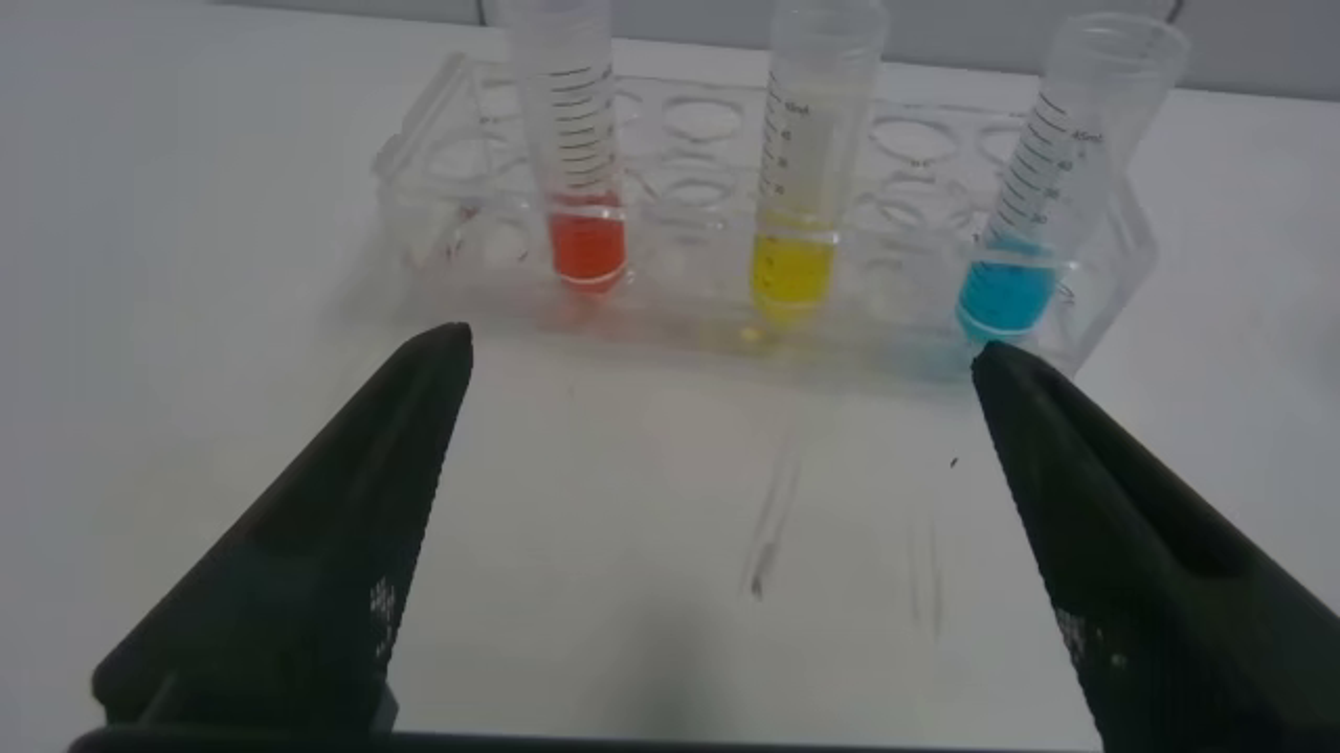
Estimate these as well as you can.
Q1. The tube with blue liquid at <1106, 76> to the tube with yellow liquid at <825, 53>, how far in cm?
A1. 6.9

